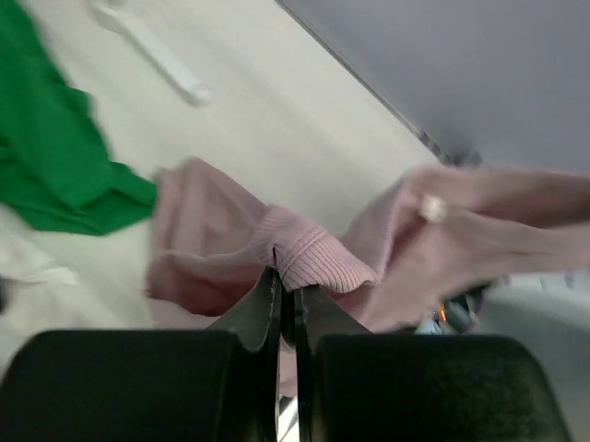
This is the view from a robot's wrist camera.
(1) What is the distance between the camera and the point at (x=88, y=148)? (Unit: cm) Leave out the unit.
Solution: 38
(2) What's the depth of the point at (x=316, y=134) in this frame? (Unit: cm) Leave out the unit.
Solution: 57
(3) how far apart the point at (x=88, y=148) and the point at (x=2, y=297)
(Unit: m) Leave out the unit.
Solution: 0.17
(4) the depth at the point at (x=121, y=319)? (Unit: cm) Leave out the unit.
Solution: 38
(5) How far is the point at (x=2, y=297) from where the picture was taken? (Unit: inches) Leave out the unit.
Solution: 13
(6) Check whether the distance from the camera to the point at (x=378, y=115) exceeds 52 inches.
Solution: no
